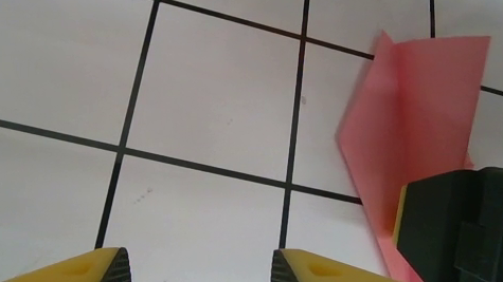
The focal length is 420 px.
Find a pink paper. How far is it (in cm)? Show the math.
Position in the image: (407, 123)
Edge pixels: (384, 260), (421, 40)
Span in pixels = √((421 − 384)² + (260 − 40)²) = 223 px
True span ≈ 15.0 cm
Distance from the camera = focal length × true span / span in pixels = 420 × 15.0 / 223 = 28.3 cm
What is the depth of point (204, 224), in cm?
23.1
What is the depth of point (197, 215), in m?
0.231
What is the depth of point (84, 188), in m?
0.223
